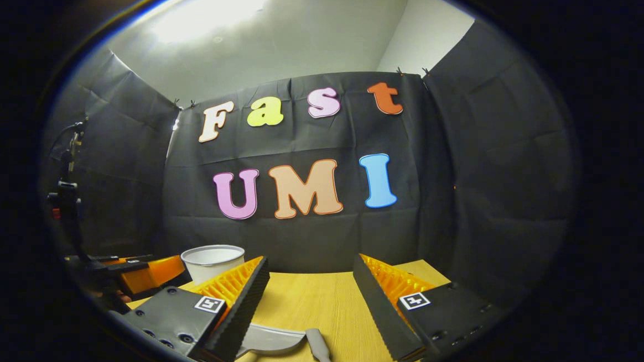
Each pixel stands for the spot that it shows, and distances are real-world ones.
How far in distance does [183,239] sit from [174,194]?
0.874ft

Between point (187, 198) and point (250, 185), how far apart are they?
1.170 feet

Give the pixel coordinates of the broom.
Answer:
(320, 356)

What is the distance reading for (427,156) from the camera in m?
0.685

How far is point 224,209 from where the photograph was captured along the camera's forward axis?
0.701 m

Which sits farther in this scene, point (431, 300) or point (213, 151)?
point (213, 151)

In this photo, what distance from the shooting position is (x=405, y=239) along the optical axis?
0.639 meters

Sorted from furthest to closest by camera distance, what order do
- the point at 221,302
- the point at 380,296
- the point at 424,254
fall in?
1. the point at 424,254
2. the point at 380,296
3. the point at 221,302

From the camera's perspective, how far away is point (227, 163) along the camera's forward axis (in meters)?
0.743

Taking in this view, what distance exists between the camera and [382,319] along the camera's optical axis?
6.6 cm

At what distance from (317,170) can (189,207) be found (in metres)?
0.639

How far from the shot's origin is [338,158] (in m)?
0.711

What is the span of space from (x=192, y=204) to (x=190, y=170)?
0.636 ft

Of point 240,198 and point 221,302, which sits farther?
point 240,198

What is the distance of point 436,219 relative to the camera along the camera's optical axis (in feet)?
2.162

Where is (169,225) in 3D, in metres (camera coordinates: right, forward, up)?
(-0.797, 0.673, -0.248)

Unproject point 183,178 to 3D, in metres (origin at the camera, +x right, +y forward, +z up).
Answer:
(-0.676, 0.713, 0.030)

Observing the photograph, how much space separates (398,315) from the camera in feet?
0.178
